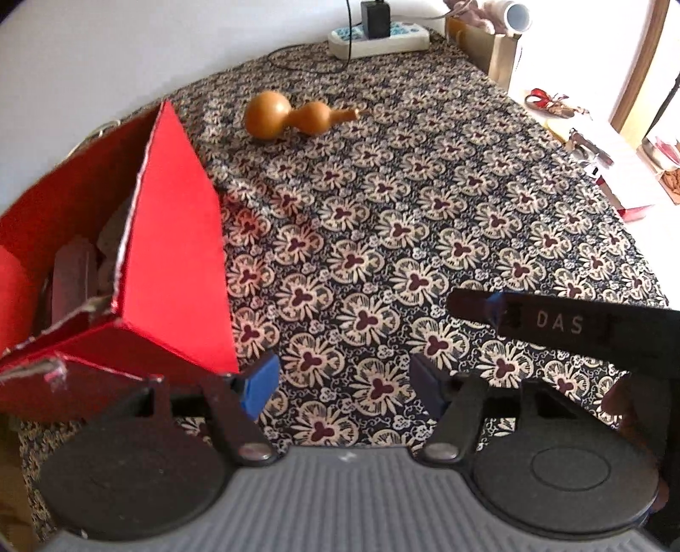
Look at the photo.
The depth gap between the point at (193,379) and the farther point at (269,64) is 271 mm.
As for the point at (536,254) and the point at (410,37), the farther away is the point at (410,37).
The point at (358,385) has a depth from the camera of 204 mm.
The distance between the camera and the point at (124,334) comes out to 105 mm.
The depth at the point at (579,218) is 248 mm.
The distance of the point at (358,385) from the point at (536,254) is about 181 mm.
